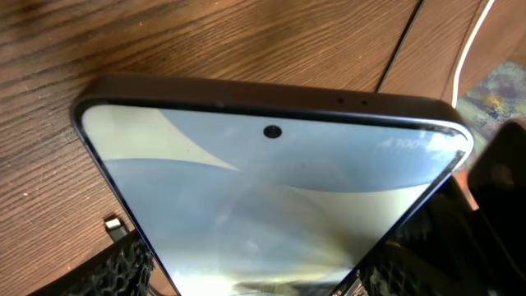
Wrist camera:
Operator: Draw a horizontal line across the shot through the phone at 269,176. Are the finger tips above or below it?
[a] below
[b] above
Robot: [a] below
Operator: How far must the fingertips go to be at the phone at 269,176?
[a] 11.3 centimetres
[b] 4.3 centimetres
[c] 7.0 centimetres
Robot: [b] 4.3 centimetres
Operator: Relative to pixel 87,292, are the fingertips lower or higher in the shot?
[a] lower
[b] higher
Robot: [b] higher
